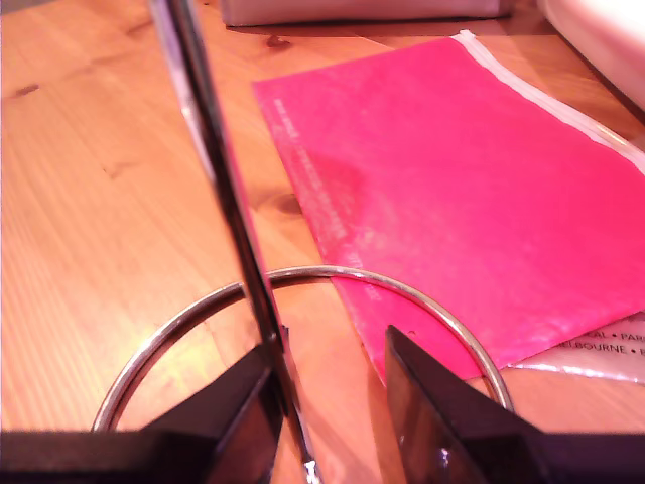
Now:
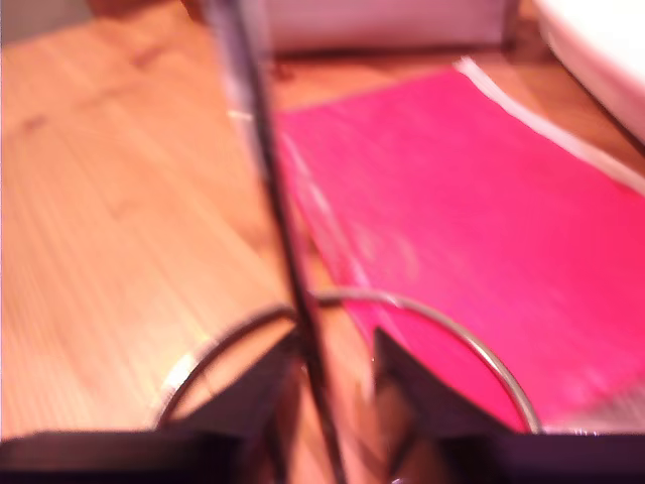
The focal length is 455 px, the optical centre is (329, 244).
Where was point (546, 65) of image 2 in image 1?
[542, 33]
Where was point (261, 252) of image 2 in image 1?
[261, 210]
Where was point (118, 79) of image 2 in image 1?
[110, 47]
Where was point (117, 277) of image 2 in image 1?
[115, 233]
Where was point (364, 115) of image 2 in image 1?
[359, 81]
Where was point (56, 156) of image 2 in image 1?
[50, 120]
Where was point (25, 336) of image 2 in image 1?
[24, 287]
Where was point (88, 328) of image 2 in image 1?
[87, 279]
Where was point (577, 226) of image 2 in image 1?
[568, 183]
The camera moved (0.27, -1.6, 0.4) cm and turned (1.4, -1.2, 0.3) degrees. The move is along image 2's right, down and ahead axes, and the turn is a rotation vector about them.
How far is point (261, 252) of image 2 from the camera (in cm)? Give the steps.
In image 1: (261, 210)
Lens distortion: small
Corrected for the turn = (261, 210) rotated by (-1.4, 1.2, -0.3) degrees = (271, 222)
Shift in y = 222 - 252 = -30 px
Pixels from centre = 222 - 244 = -22 px
Depth = (focal length * move down - pixels from centre * move ahead) / shift = (455 * (-1.6) - (-22) * 0.4) / (-30) = (-728 - (-8.8)) / (-30) = -719.2 / (-30) = 24.0 cm
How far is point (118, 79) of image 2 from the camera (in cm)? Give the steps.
In image 1: (110, 47)
Lens distortion: small
Corrected for the turn = (110, 47) rotated by (-1.4, 1.2, -0.3) degrees = (123, 63)
Shift in y = 63 - 79 = -16 px
Pixels from centre = 63 - 244 = -181 px
Depth = (focal length * move down - pixels from centre * move ahead) / shift = (455 * (-1.6) - (-181) * 0.4) / (-16) = (-728 - (-72.4)) / (-16) = -655.6 / (-16) = 41.0 cm
